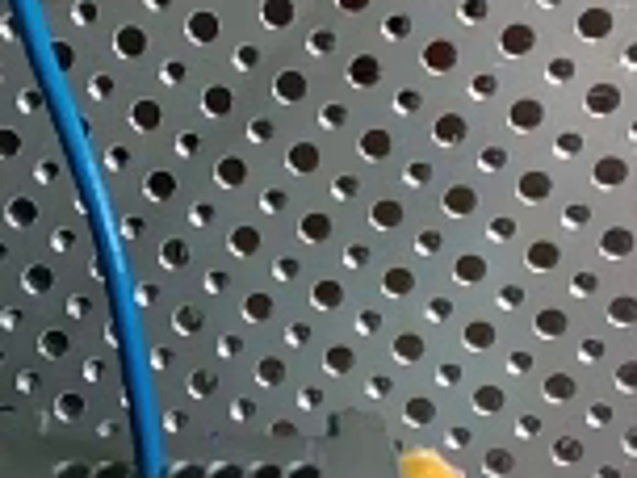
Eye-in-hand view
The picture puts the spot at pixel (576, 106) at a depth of 13.8 inches.
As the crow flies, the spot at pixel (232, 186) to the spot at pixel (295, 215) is 0.8 inches.
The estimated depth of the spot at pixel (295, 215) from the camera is 13.9 inches.
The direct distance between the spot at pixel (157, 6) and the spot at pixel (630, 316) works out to 6.3 inches.
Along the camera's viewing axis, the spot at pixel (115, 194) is 13.7 inches out.
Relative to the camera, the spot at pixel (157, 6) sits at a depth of 13.4 inches.
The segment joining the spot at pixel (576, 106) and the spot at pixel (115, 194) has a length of 5.0 inches.
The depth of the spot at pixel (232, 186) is 13.8 inches.
